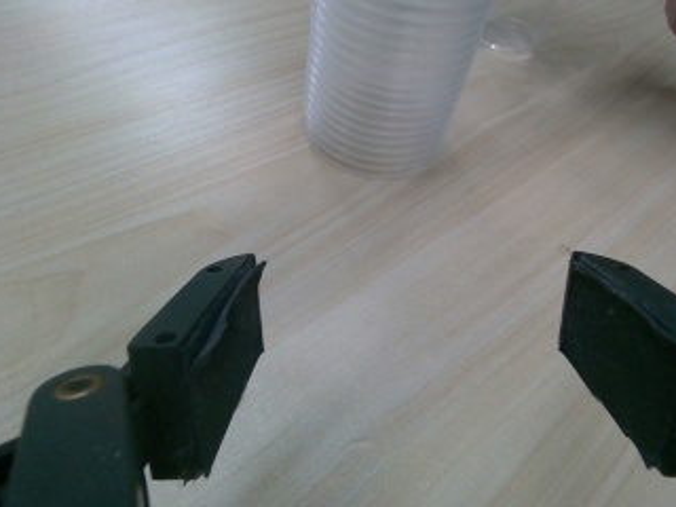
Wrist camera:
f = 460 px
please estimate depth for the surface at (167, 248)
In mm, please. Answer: 181
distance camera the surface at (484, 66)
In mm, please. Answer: 284
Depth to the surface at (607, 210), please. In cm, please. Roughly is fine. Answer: 22
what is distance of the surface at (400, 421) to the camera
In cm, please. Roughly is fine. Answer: 15
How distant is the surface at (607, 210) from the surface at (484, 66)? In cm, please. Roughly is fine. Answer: 12
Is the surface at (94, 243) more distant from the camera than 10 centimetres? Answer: yes
